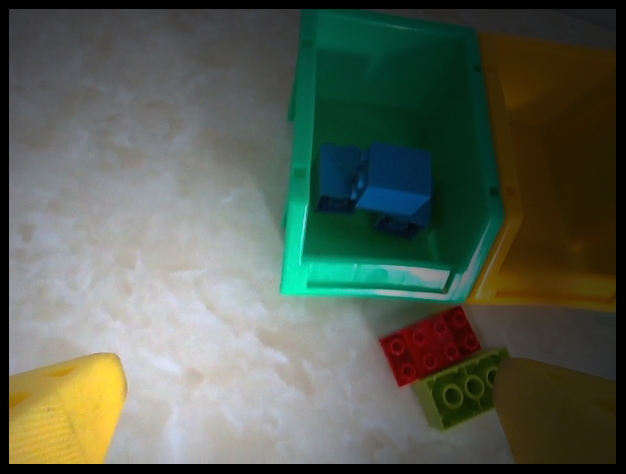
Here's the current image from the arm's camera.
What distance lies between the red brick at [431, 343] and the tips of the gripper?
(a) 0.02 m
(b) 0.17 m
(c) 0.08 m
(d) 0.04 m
b
